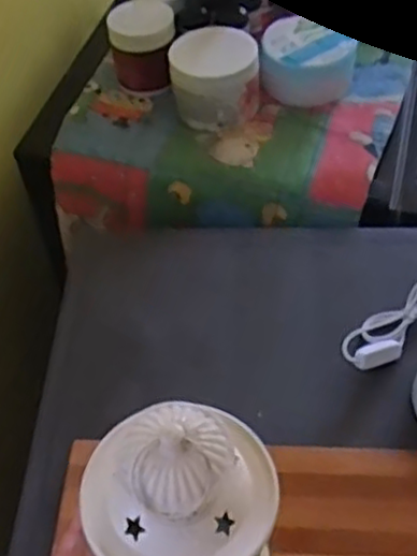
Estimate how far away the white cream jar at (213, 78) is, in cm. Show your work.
Edge pixels: (214, 25), (214, 131)
Physical size ~ 11.0 cm
Size in the image = 131 - 25 = 106 px
Focal length ~ 740 px
Distance = focal length * physical size / size in the image = 740 * 11.0 / 106 = 76.8 cm
